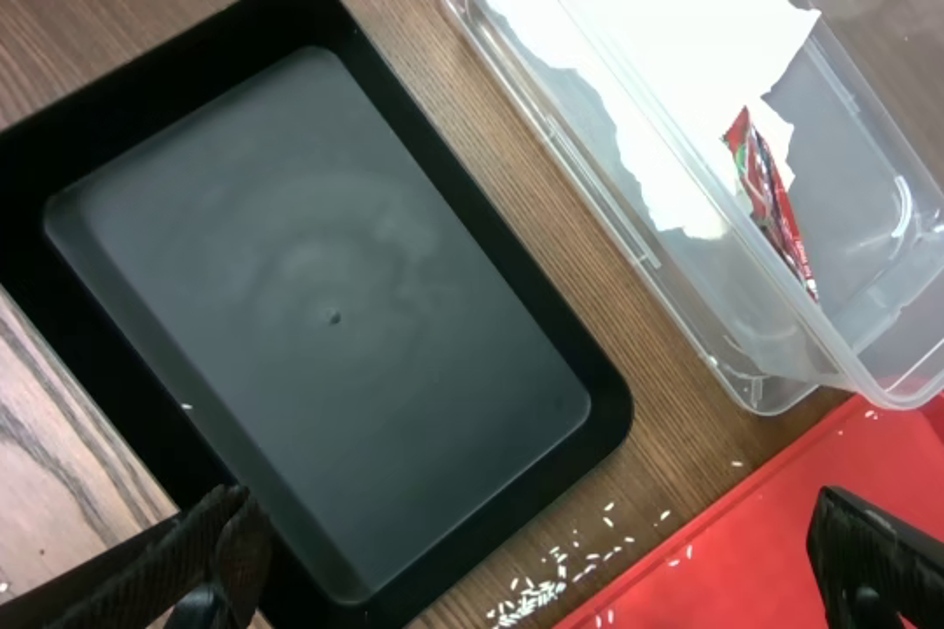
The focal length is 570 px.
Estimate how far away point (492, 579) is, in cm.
29.4
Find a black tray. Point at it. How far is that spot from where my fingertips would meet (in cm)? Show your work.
Where the fingertips would meet: pixel (534, 516), depth: about 9.5 cm
Black tray: pixel (256, 255), depth: about 28.5 cm
Ahead = object depth - fingertip depth = 28.5 - 9.5 = 19.0 cm
Right of the fingertips: about -14.2 cm
Down from the fingertips: about -6.4 cm
Straight-line distance = sqrt(ahead^2 + right^2 + down^2) = sqrt(19.0^2 + (-14.2)^2 + (-6.4)^2) = 24.6 cm
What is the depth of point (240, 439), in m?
0.276
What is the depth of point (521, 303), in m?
0.307
